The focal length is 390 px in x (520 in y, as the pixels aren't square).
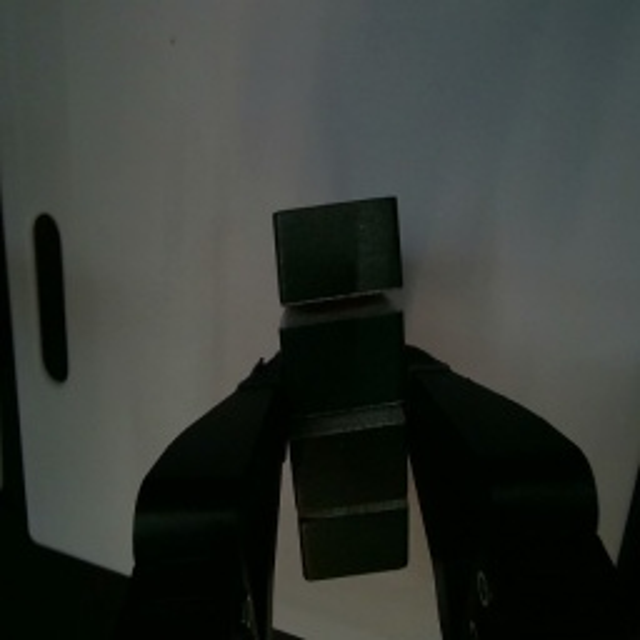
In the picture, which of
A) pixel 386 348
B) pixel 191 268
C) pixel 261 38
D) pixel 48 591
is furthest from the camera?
pixel 48 591

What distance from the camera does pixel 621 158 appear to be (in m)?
0.150

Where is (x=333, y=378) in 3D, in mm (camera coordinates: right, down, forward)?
(3, 11, 99)

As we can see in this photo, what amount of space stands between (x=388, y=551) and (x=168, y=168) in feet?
0.540

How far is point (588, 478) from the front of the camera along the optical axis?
5.9 centimetres

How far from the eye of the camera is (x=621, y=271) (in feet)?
0.510

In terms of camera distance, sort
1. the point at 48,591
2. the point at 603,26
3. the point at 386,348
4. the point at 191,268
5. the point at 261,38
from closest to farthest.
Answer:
the point at 386,348 → the point at 603,26 → the point at 261,38 → the point at 191,268 → the point at 48,591

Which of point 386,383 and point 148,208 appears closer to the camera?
point 386,383

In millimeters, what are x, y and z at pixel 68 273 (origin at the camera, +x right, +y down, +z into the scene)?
(-141, -20, 215)

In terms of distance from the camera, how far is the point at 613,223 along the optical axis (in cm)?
15.4

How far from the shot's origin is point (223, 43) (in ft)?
0.585

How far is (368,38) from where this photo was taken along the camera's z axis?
0.539 ft

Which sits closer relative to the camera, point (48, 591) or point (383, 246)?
point (383, 246)

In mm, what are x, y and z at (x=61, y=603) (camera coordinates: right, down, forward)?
(-171, 139, 253)

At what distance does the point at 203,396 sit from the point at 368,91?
0.454 feet

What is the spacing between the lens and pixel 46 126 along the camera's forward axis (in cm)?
20.6

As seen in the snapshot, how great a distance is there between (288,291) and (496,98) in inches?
4.46

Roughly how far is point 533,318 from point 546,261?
1.9 centimetres

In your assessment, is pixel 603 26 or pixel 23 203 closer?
pixel 603 26

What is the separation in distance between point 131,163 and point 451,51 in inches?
6.15

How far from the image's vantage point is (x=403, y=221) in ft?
0.563

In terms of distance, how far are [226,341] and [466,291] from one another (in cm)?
11.7

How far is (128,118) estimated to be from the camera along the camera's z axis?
7.64 inches
